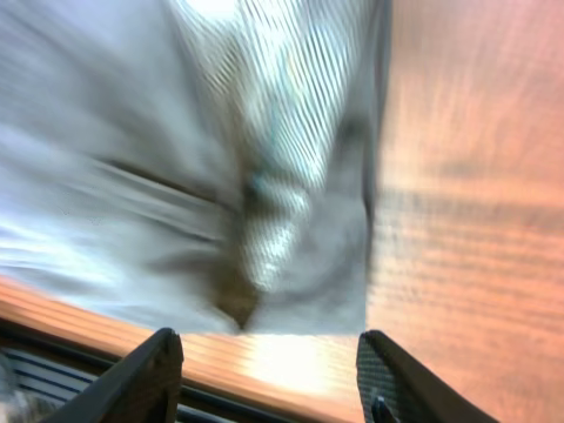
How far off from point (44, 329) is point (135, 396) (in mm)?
269

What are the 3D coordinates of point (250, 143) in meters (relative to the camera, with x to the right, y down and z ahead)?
(-0.014, -0.029, 0.165)

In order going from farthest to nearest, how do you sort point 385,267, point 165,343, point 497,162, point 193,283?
point 193,283 > point 385,267 > point 497,162 > point 165,343

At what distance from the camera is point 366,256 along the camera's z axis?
0.612ft

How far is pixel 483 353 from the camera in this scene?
204 millimetres

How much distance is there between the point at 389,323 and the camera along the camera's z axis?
20.6cm

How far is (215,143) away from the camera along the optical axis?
169mm

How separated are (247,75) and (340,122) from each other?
0.135 feet

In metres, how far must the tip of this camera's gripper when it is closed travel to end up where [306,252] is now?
0.10

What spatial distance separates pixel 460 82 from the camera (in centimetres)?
13.9

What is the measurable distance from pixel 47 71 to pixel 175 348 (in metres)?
0.15

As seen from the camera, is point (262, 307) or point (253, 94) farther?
point (262, 307)

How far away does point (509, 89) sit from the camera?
137 millimetres

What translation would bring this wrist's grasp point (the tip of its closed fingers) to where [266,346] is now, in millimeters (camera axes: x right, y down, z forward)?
(-6, 49, 141)

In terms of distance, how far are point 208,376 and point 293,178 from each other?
17.3 centimetres

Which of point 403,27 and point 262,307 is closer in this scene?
point 403,27

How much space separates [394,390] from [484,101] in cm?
11.4

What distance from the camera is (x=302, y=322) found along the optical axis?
0.22 m

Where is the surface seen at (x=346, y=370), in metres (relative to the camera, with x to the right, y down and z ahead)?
(0.039, 0.097, 0.234)

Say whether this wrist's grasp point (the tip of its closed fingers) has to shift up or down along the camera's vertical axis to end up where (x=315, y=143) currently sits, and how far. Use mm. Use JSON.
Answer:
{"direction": "up", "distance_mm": 62}

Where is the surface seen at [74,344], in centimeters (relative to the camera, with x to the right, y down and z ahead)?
(-15.6, 10.1, 28.0)

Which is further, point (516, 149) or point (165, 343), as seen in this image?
point (516, 149)

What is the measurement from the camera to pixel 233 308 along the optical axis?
0.722ft

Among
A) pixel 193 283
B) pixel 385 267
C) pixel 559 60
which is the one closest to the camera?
pixel 559 60

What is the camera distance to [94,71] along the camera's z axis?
162 millimetres

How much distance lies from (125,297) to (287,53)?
174 mm

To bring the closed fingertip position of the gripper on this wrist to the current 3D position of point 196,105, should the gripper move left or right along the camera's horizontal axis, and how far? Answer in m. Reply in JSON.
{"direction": "left", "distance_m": 0.033}
